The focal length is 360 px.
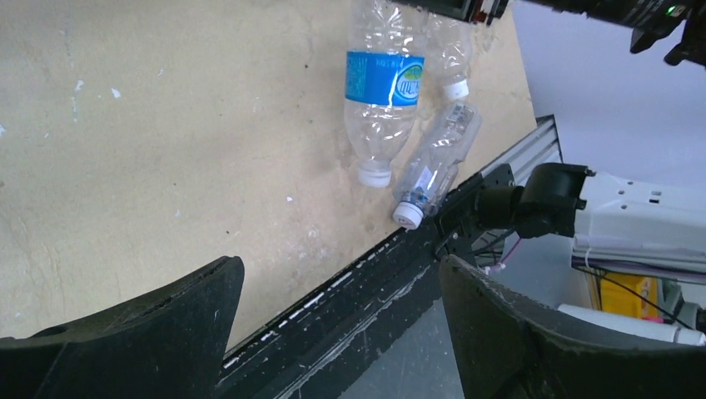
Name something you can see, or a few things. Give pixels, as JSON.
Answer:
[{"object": "clear bottle", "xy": [436, 161]}]

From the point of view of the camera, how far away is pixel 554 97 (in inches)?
26.84

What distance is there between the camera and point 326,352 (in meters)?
0.379

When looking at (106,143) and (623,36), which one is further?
(623,36)

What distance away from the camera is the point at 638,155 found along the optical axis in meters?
0.625

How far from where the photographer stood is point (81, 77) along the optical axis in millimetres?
254

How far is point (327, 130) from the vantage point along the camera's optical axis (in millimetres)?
384

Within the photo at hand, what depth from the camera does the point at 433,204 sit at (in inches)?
17.04

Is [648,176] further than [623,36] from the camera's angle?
Yes

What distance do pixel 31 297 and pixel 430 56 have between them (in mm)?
476

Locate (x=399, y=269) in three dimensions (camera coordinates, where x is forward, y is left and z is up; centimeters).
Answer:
(44.6, -5.1, -8.2)

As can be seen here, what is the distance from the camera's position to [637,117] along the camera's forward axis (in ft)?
1.969

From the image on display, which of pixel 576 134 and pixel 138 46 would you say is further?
pixel 576 134

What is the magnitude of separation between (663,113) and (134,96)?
732 mm

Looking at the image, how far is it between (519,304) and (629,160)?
0.715 meters

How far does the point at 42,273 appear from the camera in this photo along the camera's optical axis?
0.242 m

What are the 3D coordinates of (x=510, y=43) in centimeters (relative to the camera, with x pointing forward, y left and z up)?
(61.5, -26.4, 27.6)

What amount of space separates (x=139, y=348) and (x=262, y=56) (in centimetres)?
31.5
